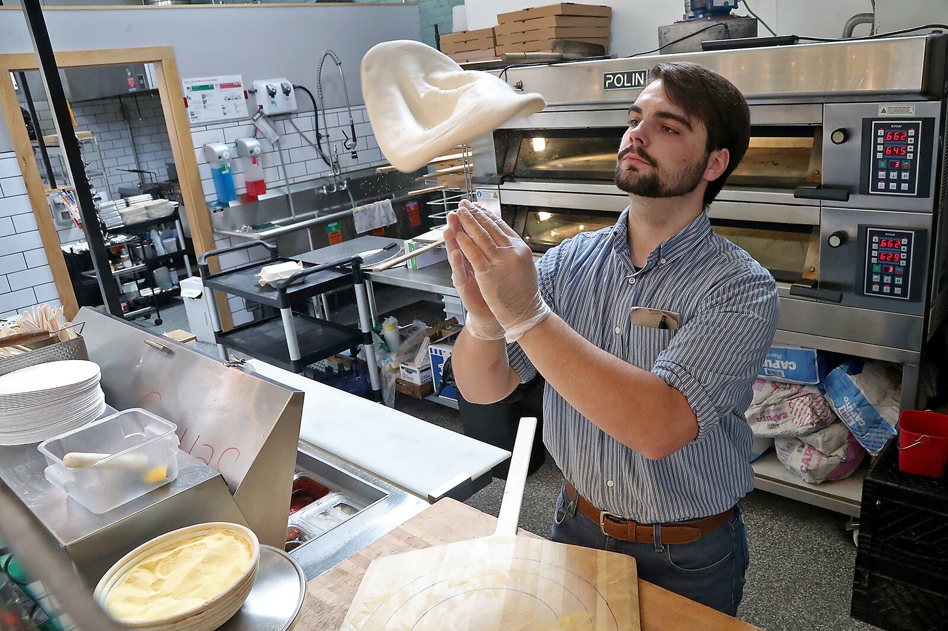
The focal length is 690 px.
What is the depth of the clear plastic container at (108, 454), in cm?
118.6
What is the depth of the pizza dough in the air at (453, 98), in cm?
121.6
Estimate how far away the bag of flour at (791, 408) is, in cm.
281.8
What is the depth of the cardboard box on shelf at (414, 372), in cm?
415.6
